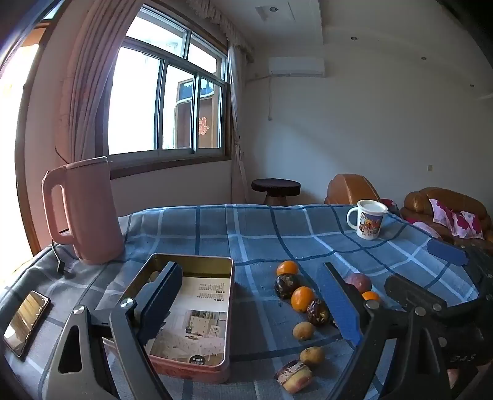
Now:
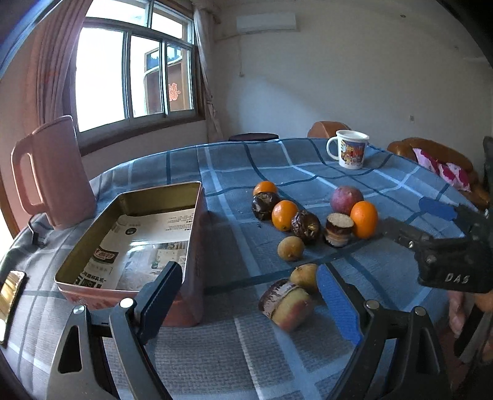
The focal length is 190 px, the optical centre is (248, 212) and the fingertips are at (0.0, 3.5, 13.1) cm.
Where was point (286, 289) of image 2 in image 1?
[296, 368]
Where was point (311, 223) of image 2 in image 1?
[323, 311]
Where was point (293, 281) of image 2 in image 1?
[302, 360]
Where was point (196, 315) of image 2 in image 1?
[225, 378]
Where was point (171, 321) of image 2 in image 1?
[205, 380]
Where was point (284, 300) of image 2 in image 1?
[293, 375]
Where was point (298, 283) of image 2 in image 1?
[305, 362]
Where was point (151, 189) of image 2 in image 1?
[186, 256]
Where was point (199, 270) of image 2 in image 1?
[230, 343]
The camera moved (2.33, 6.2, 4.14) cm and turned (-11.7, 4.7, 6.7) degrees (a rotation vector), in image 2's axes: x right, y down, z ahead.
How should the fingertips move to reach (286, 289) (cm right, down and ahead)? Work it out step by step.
Same point in image 1: (296, 368)
Lens distortion: too large to triangulate
Estimated depth ≈ 12.5 cm
Right of the camera ≈ 2.7 cm
Down from the camera ≈ 5.5 cm
Offset = (right, down, depth) - fingertips = (2.7, 5.5, 12.5) - (0.0, 3.5, 13.1) = (2.7, 2.0, -0.6) cm
Is that point where the fingertips would close? maybe
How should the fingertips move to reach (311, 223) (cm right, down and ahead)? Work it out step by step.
Same point in image 1: (323, 311)
Lens distortion: too large to triangulate
Estimated depth ≈ 20.3 cm
Right of the camera ≈ 7.1 cm
Down from the camera ≈ 1.2 cm
Offset = (right, down, depth) - fingertips = (7.1, 1.2, 20.3) - (0.0, 3.5, 13.1) = (7.1, -2.3, 7.2) cm
Is that point where the fingertips would close? no
